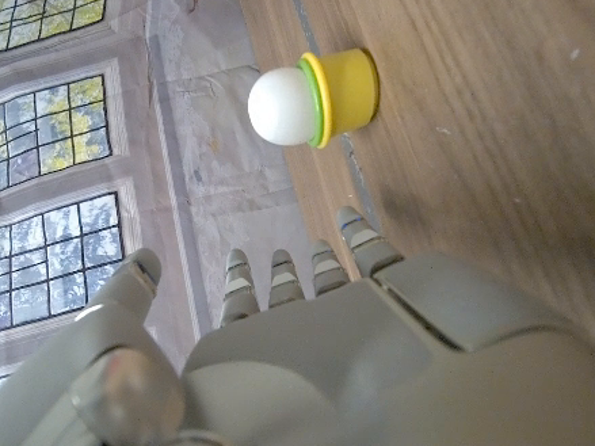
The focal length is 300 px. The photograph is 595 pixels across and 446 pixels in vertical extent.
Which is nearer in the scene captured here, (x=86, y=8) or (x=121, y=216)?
(x=121, y=216)

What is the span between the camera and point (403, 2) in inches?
6.14

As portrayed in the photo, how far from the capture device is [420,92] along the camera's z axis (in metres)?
0.161

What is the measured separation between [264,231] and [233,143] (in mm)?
155

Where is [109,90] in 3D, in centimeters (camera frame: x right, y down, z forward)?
(-35.0, -22.7, 50.9)

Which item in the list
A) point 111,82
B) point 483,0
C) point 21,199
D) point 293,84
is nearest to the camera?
point 483,0

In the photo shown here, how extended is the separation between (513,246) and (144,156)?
1.671 ft

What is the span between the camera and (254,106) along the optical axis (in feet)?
0.614

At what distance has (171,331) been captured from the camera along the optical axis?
1.411 feet

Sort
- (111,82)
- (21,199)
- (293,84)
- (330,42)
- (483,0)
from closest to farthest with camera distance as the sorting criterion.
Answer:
(483,0)
(293,84)
(330,42)
(21,199)
(111,82)

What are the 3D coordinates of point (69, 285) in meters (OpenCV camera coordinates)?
(-0.365, 0.092, 0.425)

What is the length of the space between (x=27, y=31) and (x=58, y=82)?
5.89 inches

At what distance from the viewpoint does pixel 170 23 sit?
0.554 m

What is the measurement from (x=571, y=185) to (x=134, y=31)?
26.60 inches

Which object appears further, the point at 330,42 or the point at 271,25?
the point at 271,25

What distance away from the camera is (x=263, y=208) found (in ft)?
1.648

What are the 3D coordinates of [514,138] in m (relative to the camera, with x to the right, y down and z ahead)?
(0.073, -0.027, 0.122)

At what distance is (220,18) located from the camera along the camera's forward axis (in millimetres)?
570

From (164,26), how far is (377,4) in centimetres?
53.8

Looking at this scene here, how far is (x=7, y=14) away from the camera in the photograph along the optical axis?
0.543 meters

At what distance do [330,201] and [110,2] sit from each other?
0.602 m

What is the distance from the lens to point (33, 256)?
43.1 centimetres

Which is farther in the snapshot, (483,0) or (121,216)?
(121,216)
